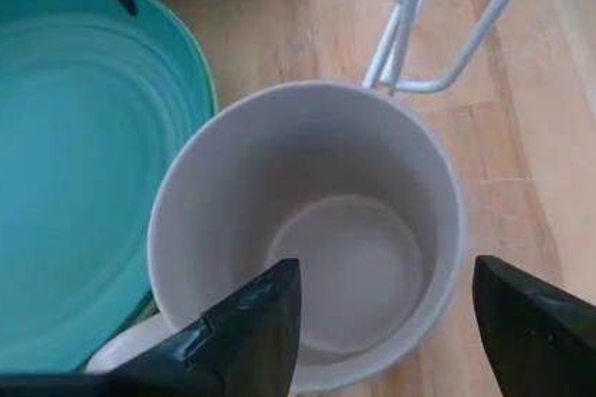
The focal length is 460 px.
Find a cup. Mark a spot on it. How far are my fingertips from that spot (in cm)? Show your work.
Where the fingertips would meet: pixel (386, 286), depth ≈ 10.9 cm
Cup: pixel (310, 179), depth ≈ 21.7 cm
Ahead = object depth − fingertip depth = 21.7 − 10.9 = 10.8 cm
Right of the fingertips ≈ -2.6 cm
Down from the fingertips ≈ -3.2 cm
Distance = √(ahead² + right² + down²) = √(10.8² + (-2.6)² + (-3.2)²) = 11.6 cm
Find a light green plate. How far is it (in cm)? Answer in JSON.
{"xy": [51, 90], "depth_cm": 30.1}
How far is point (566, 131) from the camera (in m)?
0.24
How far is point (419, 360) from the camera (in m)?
0.22
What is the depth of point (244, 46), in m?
0.30
